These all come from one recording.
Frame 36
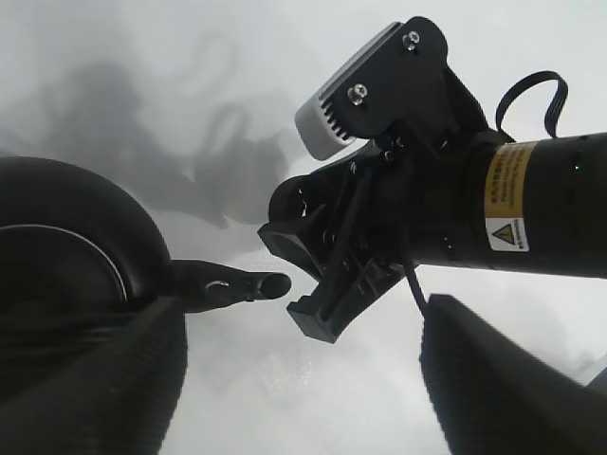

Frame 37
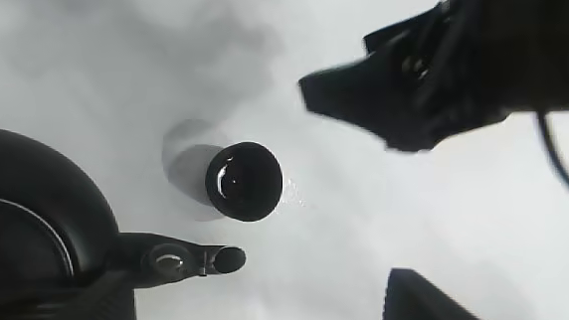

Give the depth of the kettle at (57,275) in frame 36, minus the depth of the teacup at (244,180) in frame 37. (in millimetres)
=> -140 mm
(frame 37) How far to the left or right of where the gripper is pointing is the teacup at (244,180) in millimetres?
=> 6 mm left
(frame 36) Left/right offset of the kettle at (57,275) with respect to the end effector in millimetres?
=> 100 mm left
